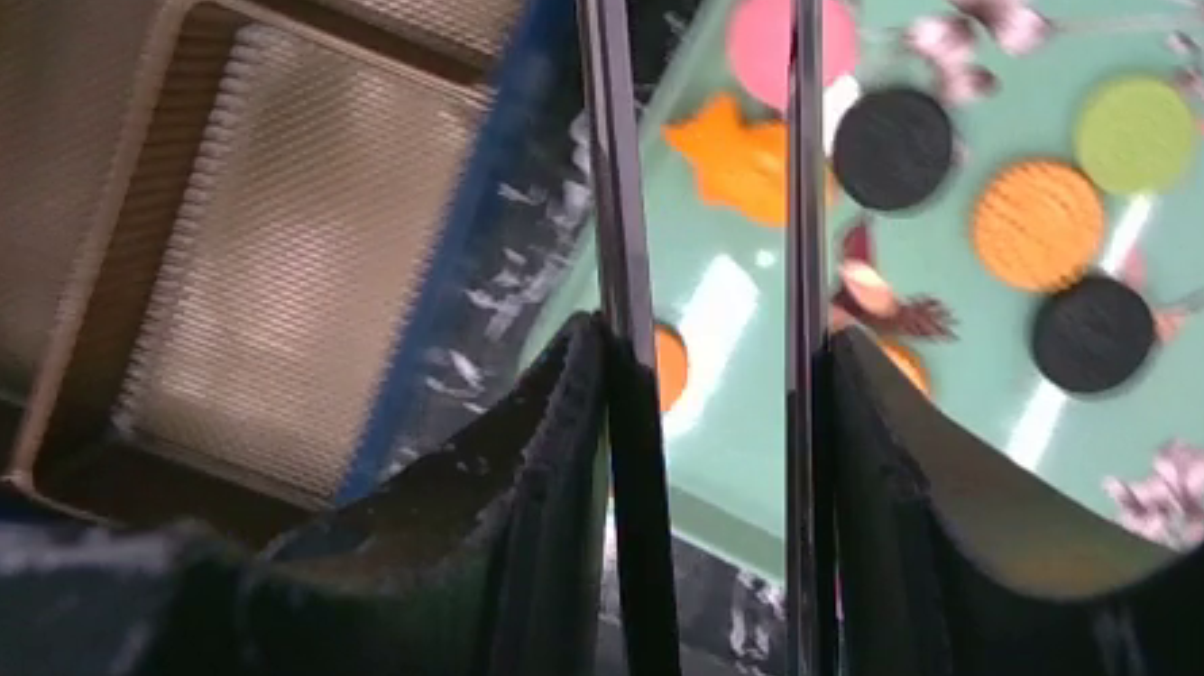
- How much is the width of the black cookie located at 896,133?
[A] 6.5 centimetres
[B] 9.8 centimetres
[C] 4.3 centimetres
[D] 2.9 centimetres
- C
